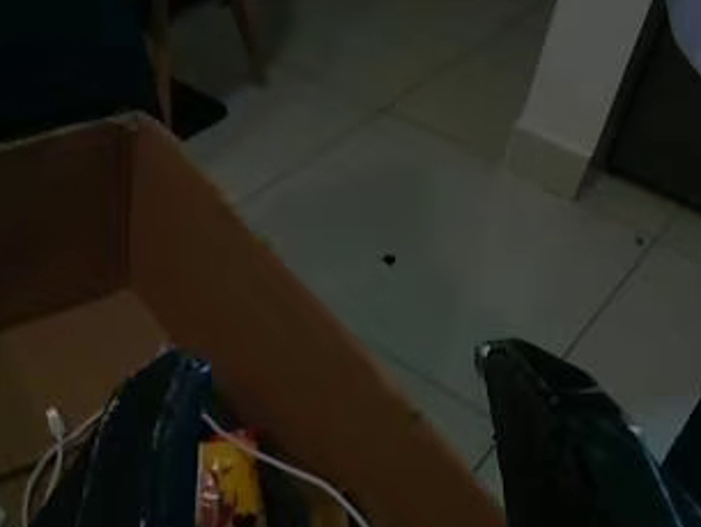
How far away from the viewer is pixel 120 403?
0.093 m

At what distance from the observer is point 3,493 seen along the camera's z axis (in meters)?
0.593

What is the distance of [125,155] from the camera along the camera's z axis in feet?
2.226

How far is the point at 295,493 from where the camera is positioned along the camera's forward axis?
0.590 metres

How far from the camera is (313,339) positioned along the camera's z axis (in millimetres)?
550

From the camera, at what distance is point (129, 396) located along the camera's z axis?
94mm

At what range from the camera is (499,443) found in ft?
0.352

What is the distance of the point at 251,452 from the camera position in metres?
0.582
